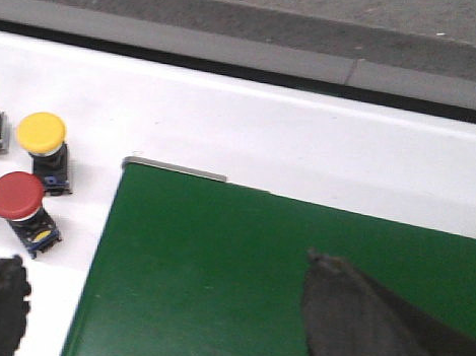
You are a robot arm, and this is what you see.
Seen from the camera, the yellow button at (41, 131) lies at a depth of 15.0in.
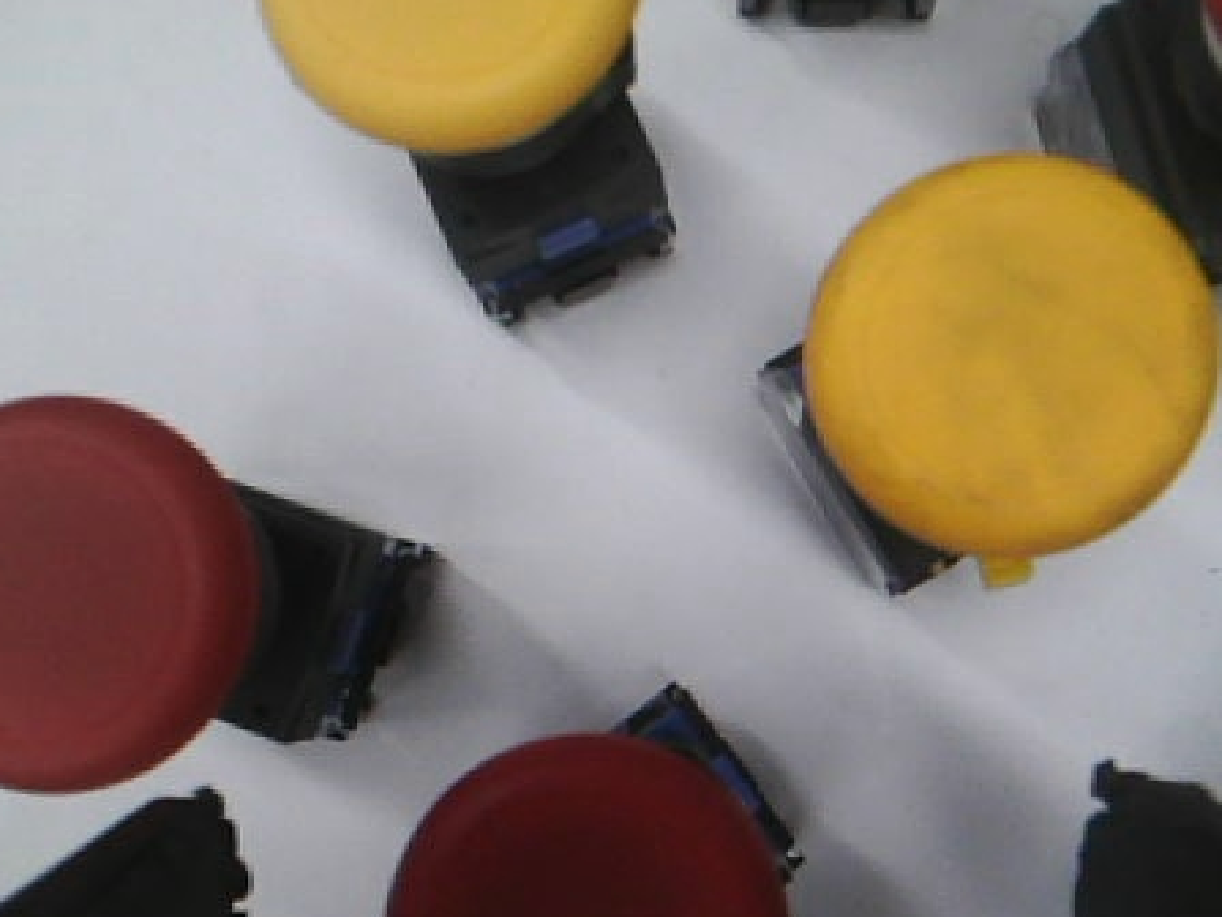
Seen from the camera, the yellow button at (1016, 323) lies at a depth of 4.9in.
